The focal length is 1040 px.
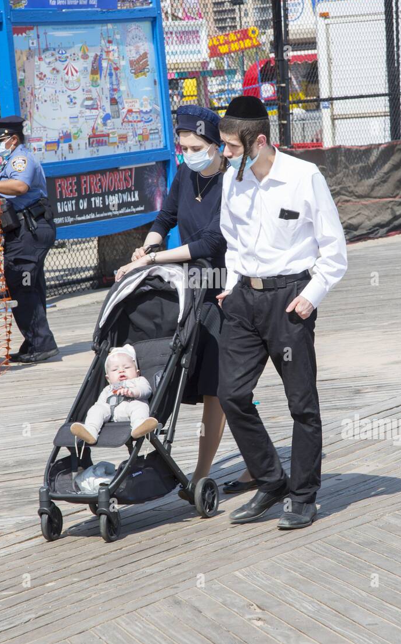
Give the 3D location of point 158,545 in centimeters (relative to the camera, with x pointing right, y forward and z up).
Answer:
(-18, 450, -96)

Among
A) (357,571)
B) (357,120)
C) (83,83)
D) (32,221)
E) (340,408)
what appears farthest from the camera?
(357,120)

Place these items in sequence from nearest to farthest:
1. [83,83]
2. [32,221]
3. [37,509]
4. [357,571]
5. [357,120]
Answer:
[357,571]
[37,509]
[32,221]
[83,83]
[357,120]

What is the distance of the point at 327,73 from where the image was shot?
20.2 meters

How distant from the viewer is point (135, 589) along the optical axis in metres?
4.04

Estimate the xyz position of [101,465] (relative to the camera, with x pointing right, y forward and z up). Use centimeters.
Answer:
(-45, 476, -65)

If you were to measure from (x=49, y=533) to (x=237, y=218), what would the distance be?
1.62 meters

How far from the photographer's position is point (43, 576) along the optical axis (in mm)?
4267

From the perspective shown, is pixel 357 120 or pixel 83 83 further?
pixel 357 120

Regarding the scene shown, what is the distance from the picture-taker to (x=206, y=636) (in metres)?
3.58

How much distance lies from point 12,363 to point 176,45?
8.56 meters

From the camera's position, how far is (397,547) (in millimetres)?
4279

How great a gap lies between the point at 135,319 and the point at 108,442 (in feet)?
2.53

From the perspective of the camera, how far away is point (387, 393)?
6796mm

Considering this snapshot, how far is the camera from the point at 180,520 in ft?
15.9

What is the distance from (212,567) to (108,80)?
7.77 metres

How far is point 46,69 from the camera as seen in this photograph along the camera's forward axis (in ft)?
33.8

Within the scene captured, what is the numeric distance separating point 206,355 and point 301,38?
19711 millimetres

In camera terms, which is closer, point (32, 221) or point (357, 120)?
point (32, 221)

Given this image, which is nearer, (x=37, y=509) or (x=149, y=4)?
(x=37, y=509)

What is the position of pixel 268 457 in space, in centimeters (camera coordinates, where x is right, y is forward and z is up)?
(31, 473, -61)

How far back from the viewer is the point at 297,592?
3904 millimetres

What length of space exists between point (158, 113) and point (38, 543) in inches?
305
